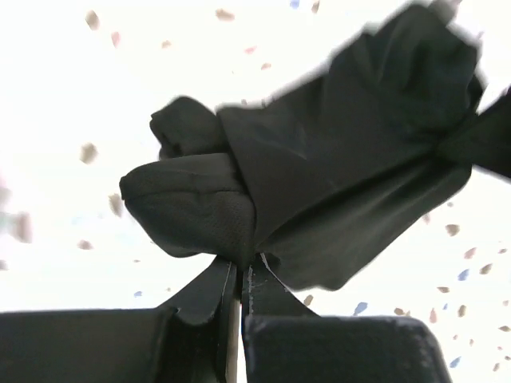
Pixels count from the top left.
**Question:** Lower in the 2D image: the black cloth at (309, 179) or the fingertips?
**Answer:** the fingertips

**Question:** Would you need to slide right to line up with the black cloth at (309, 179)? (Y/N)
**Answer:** Y

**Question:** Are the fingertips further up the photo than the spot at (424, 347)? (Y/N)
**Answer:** Y

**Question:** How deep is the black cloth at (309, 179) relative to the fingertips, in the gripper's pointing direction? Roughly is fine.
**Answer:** 2 inches

